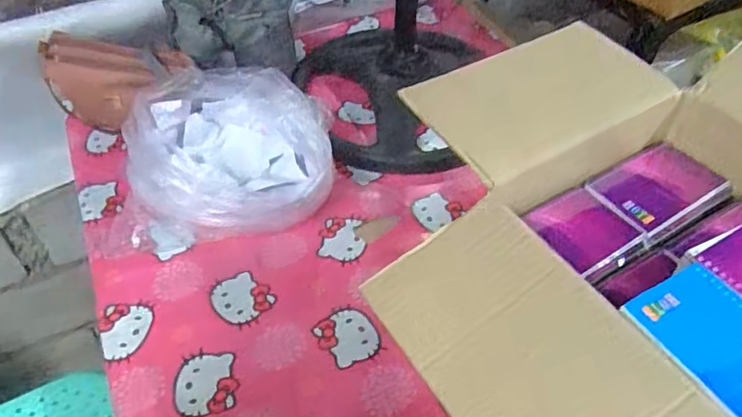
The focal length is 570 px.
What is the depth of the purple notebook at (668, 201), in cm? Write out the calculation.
Opposite edges: (586, 184), (732, 190)
True size ≈ 15.4 cm
Size in pixels = √((732 − 586)² + (190 − 184)²) = 146 px
Depth = focal length × true size / size in pixels = 570 × 15.4 / 146 = 60.1 cm
